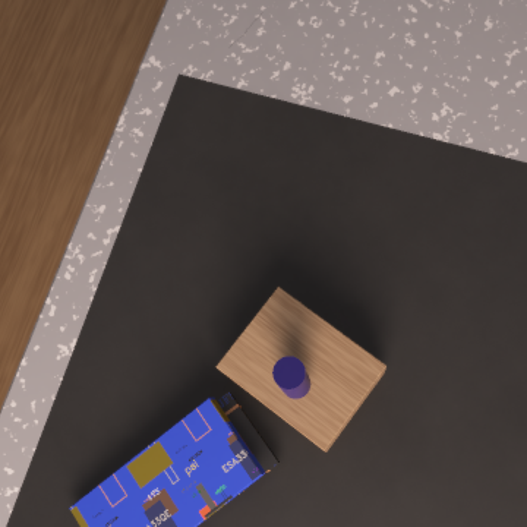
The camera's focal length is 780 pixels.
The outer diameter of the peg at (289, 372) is 1.7 cm.
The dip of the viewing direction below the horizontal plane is 73°.
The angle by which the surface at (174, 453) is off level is 11°.
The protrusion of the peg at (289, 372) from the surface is 5.1 cm.
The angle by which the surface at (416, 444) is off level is 0°.
